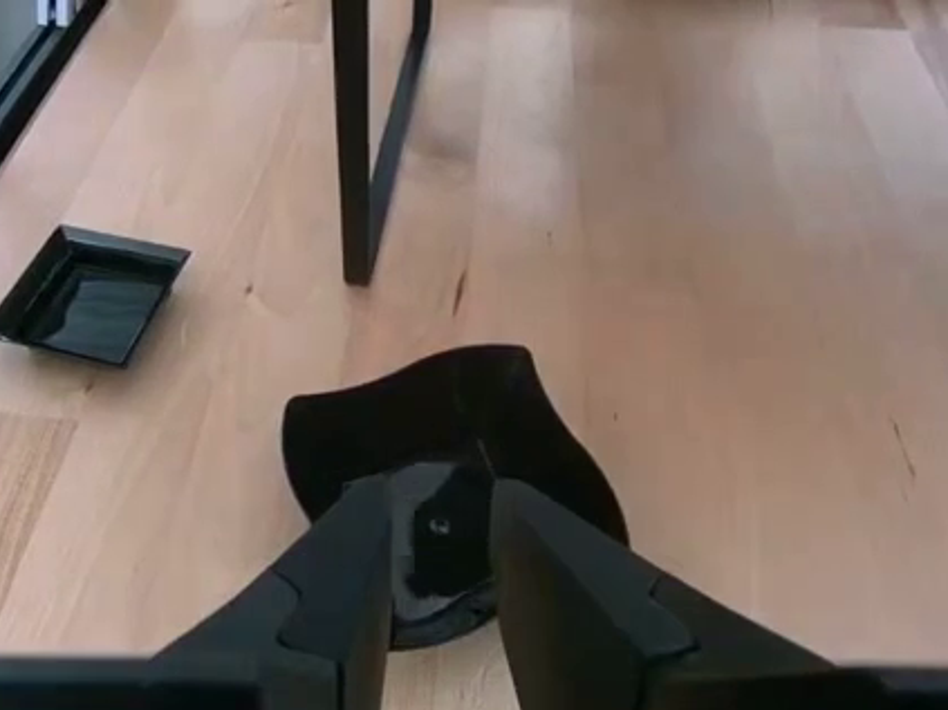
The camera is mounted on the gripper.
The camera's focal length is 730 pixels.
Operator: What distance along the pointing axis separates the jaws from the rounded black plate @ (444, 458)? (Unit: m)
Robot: 0.110 meters
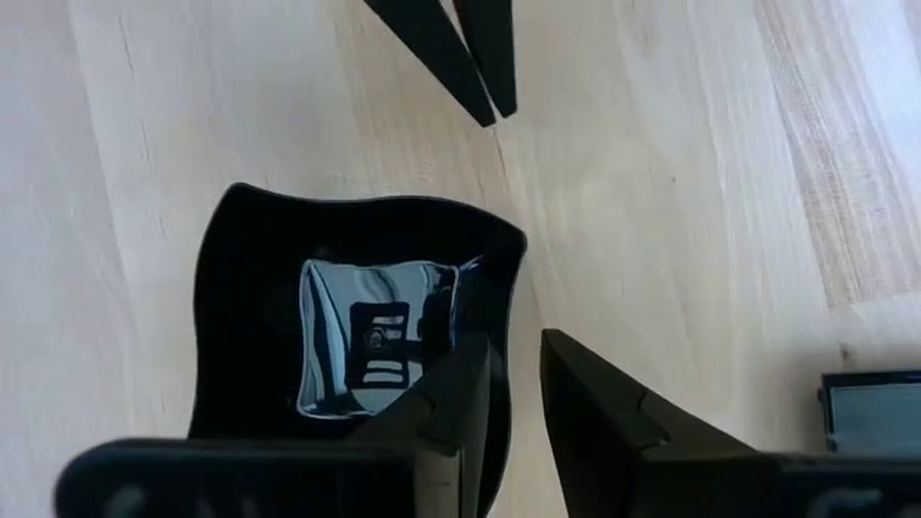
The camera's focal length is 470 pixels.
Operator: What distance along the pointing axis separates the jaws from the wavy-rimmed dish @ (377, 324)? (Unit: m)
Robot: 0.040 meters
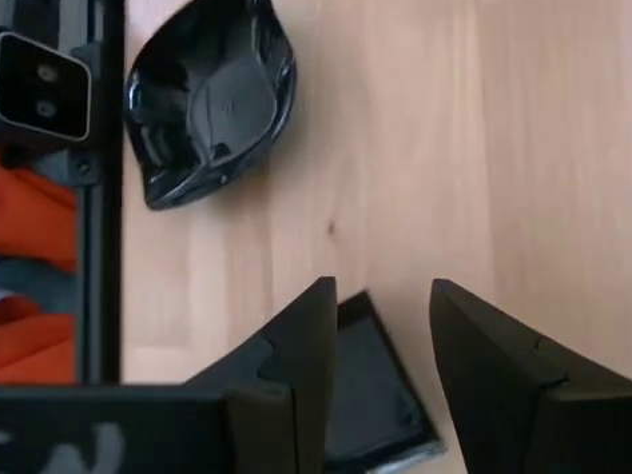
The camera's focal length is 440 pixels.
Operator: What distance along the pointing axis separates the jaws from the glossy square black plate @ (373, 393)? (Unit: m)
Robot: 0.040 meters
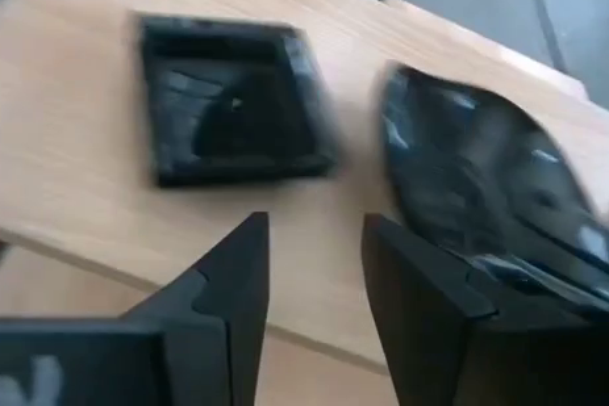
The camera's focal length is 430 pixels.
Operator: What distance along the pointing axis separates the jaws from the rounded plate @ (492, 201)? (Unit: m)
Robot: 0.043 meters
